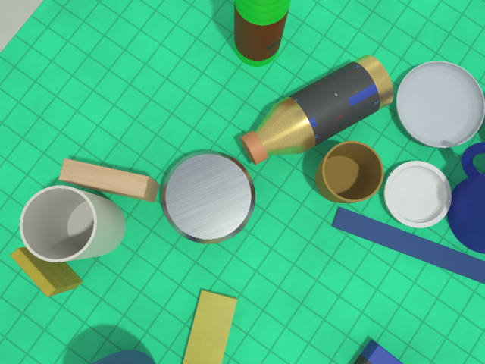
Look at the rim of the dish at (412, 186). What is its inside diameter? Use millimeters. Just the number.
56
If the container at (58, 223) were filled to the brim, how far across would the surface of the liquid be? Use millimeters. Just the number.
54
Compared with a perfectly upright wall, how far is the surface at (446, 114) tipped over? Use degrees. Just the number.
90
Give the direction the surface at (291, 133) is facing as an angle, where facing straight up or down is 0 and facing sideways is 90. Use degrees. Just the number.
32
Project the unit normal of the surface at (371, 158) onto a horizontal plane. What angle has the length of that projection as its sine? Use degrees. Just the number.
88
